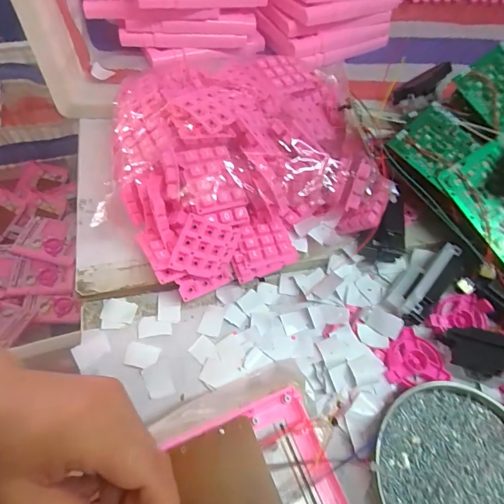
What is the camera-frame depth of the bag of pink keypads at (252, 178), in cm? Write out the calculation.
Edges: (125, 209), (347, 113)
Actual span across the line of sight ≈ 24.5 cm
Span in pixels = √((347 - 125)² + (209 - 113)²) = 242 px
Focal length ≈ 370 px
Distance from the camera = focal length × actual span / span in pixels = 370 × 24.5 / 242 = 37.5 cm
